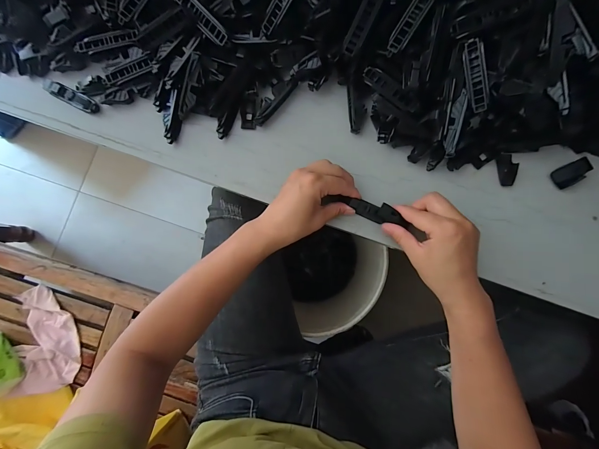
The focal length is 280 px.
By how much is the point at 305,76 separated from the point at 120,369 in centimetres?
37.8

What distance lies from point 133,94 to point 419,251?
0.405 meters

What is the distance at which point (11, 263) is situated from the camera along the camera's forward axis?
638 mm

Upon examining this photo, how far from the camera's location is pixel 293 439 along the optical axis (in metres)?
0.329

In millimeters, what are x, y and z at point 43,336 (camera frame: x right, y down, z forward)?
(-560, 246, 607)

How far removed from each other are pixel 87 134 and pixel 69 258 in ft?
2.508

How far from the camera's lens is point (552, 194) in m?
0.345

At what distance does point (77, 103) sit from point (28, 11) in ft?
0.411

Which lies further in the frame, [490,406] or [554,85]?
[554,85]

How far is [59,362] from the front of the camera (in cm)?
62.7

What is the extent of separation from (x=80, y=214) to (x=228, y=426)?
0.919 meters

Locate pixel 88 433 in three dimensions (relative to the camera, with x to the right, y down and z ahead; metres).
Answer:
(-0.156, 0.155, 0.206)

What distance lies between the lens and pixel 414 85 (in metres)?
0.307

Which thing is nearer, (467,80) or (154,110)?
(467,80)

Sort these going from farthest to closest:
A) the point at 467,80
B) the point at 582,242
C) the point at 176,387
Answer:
the point at 176,387 → the point at 582,242 → the point at 467,80

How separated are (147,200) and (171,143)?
607 millimetres

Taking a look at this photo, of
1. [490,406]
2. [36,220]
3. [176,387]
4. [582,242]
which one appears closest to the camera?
[490,406]

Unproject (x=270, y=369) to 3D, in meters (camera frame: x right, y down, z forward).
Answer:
(-0.046, 0.227, 0.435)

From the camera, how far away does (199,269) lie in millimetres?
302

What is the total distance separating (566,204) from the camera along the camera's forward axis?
34.5cm

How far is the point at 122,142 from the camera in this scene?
37.1 centimetres

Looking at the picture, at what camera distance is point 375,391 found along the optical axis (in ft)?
1.405

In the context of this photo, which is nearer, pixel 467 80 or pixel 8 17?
pixel 467 80
